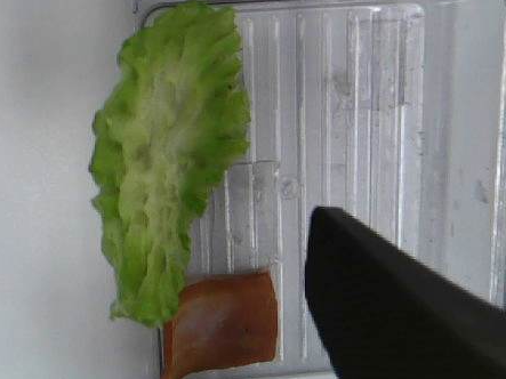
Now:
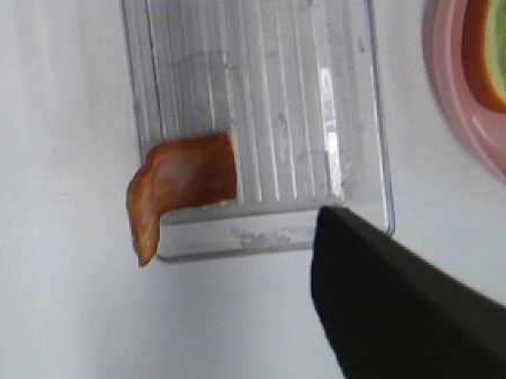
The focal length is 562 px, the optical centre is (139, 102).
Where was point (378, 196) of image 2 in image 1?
hidden
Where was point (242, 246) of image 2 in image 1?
out of view
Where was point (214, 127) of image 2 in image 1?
[253, 264]
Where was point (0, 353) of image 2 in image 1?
out of view
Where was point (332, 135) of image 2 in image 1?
hidden
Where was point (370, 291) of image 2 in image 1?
on the gripper
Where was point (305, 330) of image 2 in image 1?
out of view
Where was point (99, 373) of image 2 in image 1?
out of view
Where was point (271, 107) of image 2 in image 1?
hidden
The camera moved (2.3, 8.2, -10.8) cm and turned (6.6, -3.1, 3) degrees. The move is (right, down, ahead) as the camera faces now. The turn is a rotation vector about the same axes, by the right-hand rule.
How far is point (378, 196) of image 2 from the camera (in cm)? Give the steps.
Match in image 1: hidden, so can't triangulate
Depth by eye ~ 35.6 cm
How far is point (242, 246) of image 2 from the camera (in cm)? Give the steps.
Match in image 1: out of view, so can't triangulate
Depth by eye ~ 35.4 cm
